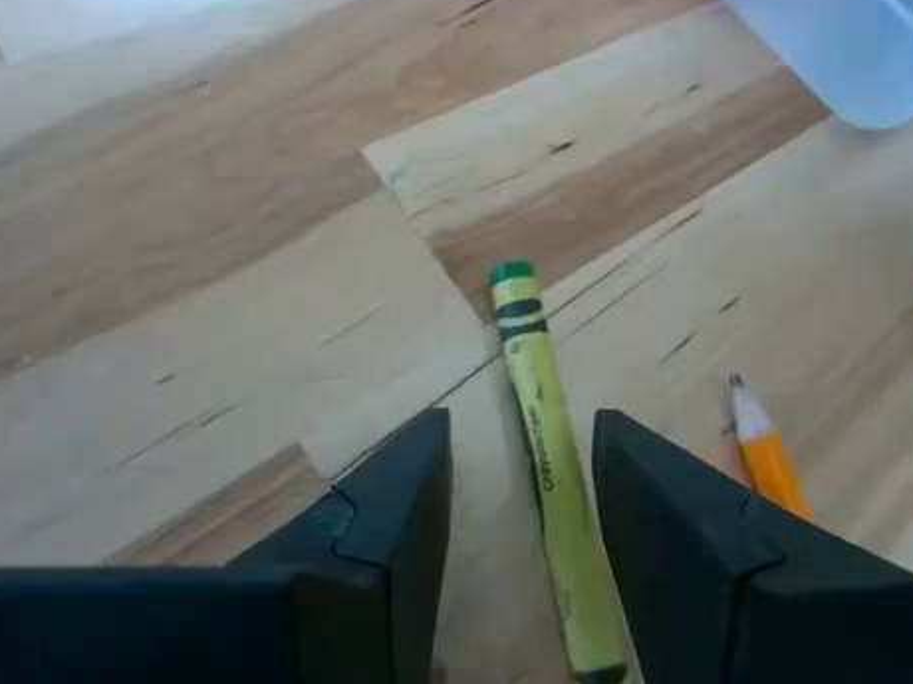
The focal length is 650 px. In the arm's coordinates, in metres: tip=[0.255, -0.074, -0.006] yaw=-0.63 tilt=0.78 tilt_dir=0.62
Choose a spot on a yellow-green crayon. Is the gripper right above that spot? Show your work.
Yellow-green crayon: pixel (544, 468)
Spot straight below the gripper: (528, 445)
Gap right in the image ≈ -0.001 m
Gap up in the image ≈ -0.006 m
Image right, in the arm's axes = (cos(yaw), sin(yaw)) = (cos(-0.63), sin(-0.63)) = (0.808, -0.589)
Image up, in the arm's axes = (-sin(yaw), cos(yaw)) = (0.589, 0.808)
Move = gap right × image right + gap up × image up = -0.001 × (0.808, -0.589) + (-0.006) × (0.589, 0.808) = (-0.004, -0.004) m
Goal = tip + move = (0.255, -0.074) + (-0.004, -0.004) = (0.251, -0.078) m
Length of the move = √((-0.004)² + (-0.004)²) = 0.006 m
Lined up (within 0.02 m)? 0.006 < 0.02, so yes
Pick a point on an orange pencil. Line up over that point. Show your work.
Orange pencil: pixel (763, 458)
Spot straight below the gripper: (528, 445)
Gap right in the image ≈ 0.040 m
Gap up in the image ≈ -0.002 m
Image right, in the arm's axes = (cos(yaw), sin(yaw)) = (cos(-0.63), sin(-0.63)) = (0.808, -0.589)
Image up, in the arm's axes = (-sin(yaw), cos(yaw)) = (0.589, 0.808)
Move = gap right × image right + gap up × image up = 0.040 × (0.808, -0.589) + (-0.002) × (0.589, 0.808) = (0.031, -0.025) m
Goal = tip + move = (0.255, -0.074) + (0.031, -0.025) = (0.286, -0.099) m
Length of the move = √(0.031² + (-0.025)²) = 0.040 m
Lined up before moving (within 0.02 m)? 0.040 ≥ 0.02, so no
